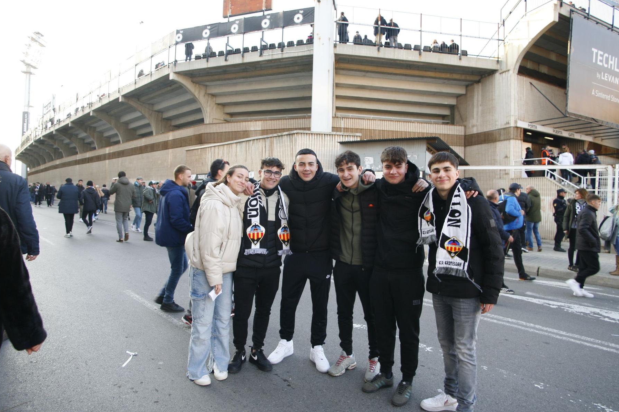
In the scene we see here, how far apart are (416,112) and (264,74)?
8960 millimetres

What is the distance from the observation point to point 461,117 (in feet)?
68.2

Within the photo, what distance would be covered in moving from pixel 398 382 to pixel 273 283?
53.8 inches

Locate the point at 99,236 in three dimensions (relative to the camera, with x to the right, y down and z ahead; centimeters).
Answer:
(-650, 95, 1121)

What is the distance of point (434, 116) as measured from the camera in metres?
21.8

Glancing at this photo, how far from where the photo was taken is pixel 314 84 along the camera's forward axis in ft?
56.0

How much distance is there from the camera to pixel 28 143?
4875 centimetres

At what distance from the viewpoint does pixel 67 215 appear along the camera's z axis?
11028mm

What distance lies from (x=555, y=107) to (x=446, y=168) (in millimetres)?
21409

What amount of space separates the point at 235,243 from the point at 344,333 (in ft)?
4.12

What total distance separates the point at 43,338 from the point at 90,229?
11.6 meters

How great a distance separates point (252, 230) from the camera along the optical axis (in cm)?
327

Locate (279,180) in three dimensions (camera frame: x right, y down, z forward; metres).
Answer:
(-0.28, -0.24, 3.42)

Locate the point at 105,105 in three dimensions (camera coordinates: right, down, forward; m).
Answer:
(-15.40, -7.57, 27.32)

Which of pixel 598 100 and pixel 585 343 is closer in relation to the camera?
pixel 585 343

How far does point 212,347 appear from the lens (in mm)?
3156

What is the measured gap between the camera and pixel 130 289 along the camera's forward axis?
5573mm

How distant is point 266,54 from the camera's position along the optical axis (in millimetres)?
18478

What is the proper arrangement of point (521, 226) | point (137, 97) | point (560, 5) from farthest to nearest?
point (137, 97)
point (560, 5)
point (521, 226)

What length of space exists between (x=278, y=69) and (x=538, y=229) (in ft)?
46.8

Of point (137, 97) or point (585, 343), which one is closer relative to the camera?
point (585, 343)

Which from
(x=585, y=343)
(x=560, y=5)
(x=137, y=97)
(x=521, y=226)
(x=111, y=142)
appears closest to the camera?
(x=585, y=343)
